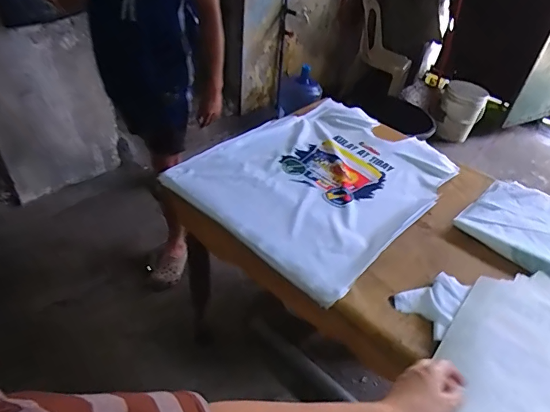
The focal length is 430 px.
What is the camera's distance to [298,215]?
1010 mm

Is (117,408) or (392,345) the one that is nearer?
(117,408)

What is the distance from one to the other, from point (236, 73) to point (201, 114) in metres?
1.075

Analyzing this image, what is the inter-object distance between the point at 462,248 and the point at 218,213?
589 millimetres

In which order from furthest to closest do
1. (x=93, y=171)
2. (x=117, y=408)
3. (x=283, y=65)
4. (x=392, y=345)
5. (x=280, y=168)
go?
(x=283, y=65) → (x=93, y=171) → (x=280, y=168) → (x=392, y=345) → (x=117, y=408)

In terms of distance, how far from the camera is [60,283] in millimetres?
1813

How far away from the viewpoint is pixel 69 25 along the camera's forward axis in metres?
1.719

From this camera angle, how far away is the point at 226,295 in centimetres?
164.0

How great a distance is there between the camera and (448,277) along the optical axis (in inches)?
35.66

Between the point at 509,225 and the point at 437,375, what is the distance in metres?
0.723

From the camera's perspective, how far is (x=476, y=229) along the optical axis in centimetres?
103.1

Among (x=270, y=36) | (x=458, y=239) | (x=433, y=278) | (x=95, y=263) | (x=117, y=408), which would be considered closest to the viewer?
(x=117, y=408)

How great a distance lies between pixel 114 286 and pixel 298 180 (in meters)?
1.005

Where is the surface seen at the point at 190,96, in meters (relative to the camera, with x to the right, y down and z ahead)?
(-0.299, -0.389, 1.517)

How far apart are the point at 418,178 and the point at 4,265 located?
162.1 cm

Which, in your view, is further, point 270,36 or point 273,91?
point 273,91

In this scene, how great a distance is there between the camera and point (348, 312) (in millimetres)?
840

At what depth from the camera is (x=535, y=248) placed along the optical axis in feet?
3.259

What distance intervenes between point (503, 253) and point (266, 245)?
552 mm

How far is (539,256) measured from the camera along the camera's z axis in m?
0.972

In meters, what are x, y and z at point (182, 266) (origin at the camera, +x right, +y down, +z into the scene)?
(-0.382, 0.251, 1.771)

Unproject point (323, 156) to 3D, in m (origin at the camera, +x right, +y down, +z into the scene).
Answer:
(0.139, -0.143, 1.224)

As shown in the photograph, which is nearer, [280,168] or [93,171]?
[280,168]
